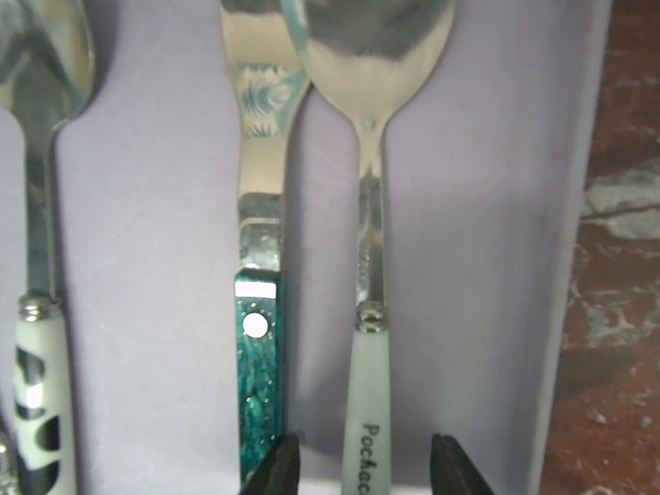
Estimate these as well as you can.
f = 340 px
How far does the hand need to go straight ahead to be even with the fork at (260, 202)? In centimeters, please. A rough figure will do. 2
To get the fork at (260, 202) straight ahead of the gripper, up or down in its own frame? up
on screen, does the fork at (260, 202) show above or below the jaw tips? Above
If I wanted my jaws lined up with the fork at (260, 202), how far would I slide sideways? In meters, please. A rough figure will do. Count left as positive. +0.03
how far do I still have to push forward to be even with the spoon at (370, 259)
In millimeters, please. 17
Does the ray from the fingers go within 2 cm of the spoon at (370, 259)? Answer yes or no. No
